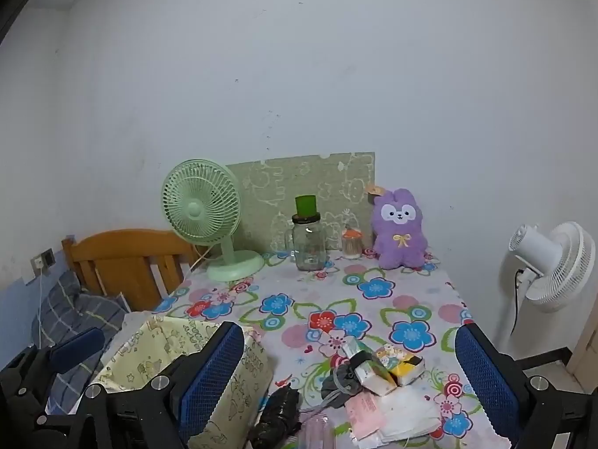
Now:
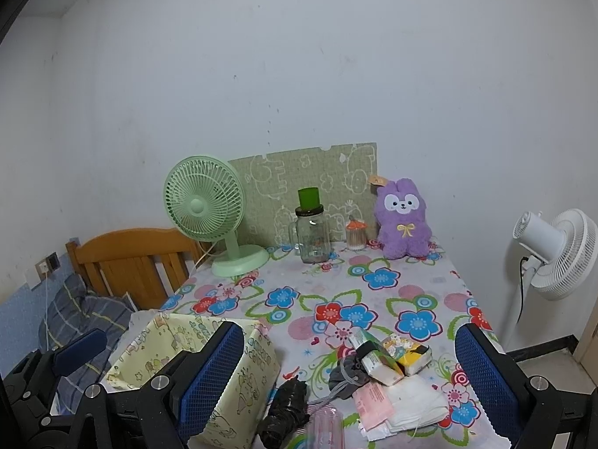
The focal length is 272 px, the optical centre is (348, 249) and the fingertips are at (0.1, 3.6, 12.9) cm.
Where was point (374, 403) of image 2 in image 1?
[366, 413]
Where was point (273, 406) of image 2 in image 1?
[265, 413]
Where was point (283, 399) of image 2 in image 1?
[275, 407]
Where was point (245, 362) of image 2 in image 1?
[238, 368]
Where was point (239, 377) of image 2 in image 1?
[232, 383]
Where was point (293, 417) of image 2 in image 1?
[284, 424]
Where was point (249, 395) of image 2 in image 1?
[241, 401]
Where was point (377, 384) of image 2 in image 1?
[369, 394]
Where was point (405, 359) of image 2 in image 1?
[398, 369]
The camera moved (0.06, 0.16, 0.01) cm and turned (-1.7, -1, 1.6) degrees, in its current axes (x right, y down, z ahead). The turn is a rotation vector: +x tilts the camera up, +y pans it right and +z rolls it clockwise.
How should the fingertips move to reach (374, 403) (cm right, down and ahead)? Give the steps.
Same point in image 1: (366, 413)
Lens distortion: too large to triangulate
Depth ≈ 27.7 cm
Right of the camera ≈ 3.0 cm
Down from the camera ≈ 17.8 cm
From the fingertips = (right, down, depth) - fingertips = (3.0, 17.8, 27.7) - (0.1, 3.6, 12.9) = (2.9, 14.2, 14.8) cm
Would the fingertips close on that exact spot? no
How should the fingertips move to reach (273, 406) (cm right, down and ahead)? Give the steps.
Same point in image 1: (265, 413)
Lens distortion: too large to triangulate
Depth ≈ 28.5 cm
Right of the camera ≈ -9.2 cm
Down from the camera ≈ 19.2 cm
From the fingertips = (right, down, depth) - fingertips = (-9.2, 19.2, 28.5) - (0.1, 3.6, 12.9) = (-9.3, 15.6, 15.6) cm
Would the fingertips close on that exact spot? no
